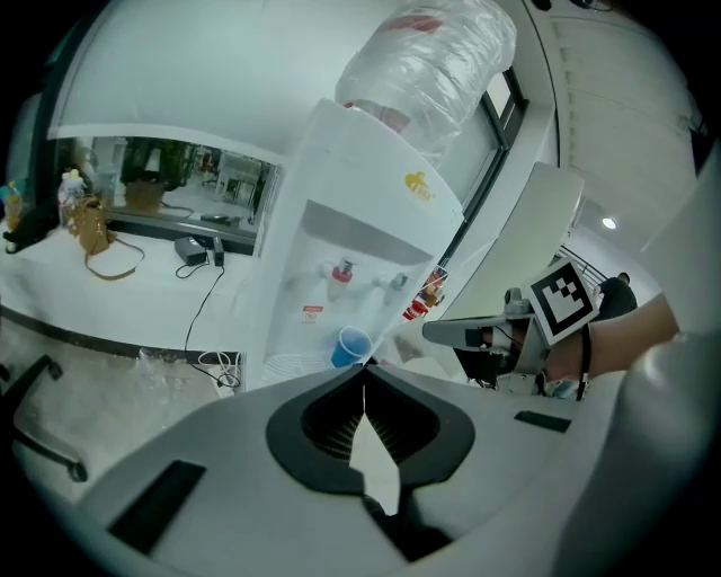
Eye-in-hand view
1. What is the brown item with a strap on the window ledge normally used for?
Carrying personal belongings
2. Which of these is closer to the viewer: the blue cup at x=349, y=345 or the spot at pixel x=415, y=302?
The nearer one is the blue cup at x=349, y=345.
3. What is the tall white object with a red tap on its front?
It is a water dispenser.
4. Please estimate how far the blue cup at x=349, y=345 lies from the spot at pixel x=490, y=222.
The distance is about 147.7 cm.
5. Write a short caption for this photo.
Gripper facing an office water dispenser
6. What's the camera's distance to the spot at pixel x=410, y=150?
About 16.2 cm from the camera.
